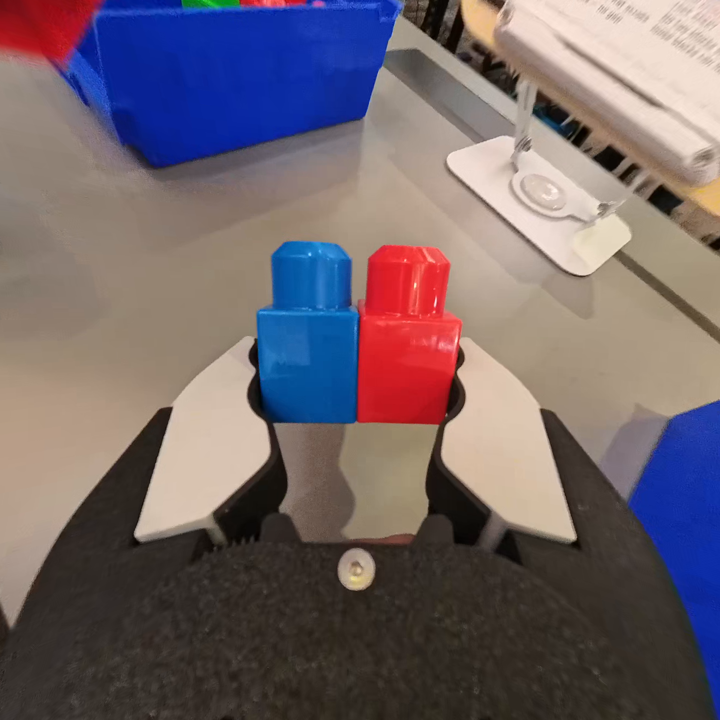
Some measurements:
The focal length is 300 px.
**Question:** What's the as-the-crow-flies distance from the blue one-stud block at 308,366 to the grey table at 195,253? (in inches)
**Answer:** 8.2 in

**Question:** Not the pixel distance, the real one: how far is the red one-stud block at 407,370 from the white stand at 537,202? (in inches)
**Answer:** 15.4 in

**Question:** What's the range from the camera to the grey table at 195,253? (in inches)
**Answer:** 9.6 in

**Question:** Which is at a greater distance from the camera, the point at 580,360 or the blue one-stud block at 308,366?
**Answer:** The point at 580,360

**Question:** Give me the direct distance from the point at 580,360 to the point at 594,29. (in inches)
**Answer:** 10.3 in

